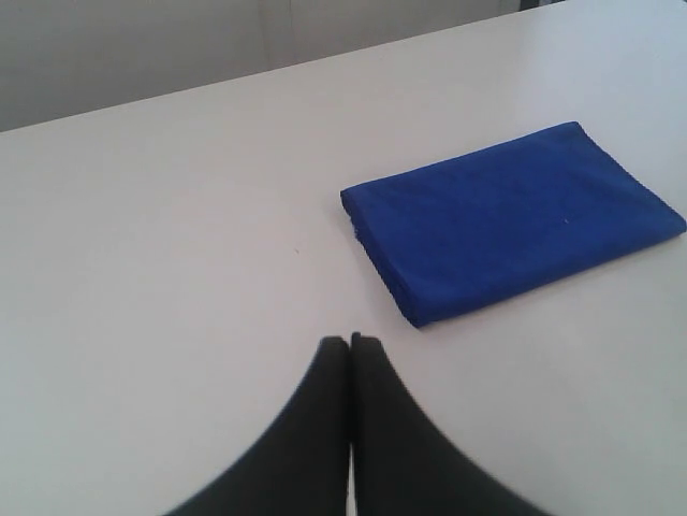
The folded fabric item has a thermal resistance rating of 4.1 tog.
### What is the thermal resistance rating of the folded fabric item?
4.1 tog

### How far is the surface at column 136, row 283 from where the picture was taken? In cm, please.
50.4 cm

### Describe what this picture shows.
A folded dark blue cloth lies on a plain pale surface, with a dark gripper visible at the bottom edge.

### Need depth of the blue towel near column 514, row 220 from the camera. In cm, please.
52.3 cm

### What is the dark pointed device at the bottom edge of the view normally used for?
Gripping and picking up objects

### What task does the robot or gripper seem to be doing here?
It seems to be folding or handling a piece of cloth on a table.

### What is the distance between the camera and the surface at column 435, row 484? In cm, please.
6.5 cm

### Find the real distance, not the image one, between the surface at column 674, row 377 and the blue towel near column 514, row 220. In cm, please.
18.7 cm

